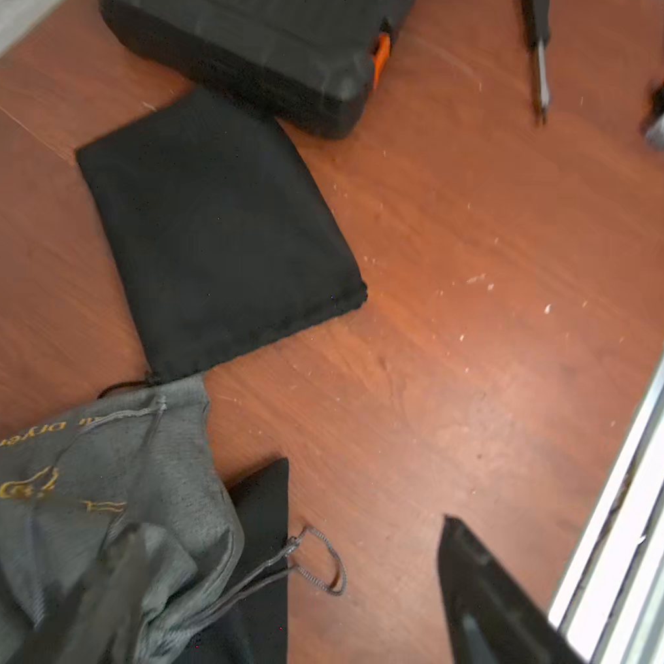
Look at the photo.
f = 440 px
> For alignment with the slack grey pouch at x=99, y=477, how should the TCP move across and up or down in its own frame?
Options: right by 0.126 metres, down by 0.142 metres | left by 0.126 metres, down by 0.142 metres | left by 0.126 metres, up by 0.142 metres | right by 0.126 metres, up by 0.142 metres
left by 0.126 metres, down by 0.142 metres
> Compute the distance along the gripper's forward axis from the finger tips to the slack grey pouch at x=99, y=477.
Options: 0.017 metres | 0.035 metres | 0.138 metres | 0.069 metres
0.138 metres
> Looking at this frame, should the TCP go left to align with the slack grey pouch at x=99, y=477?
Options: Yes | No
Yes
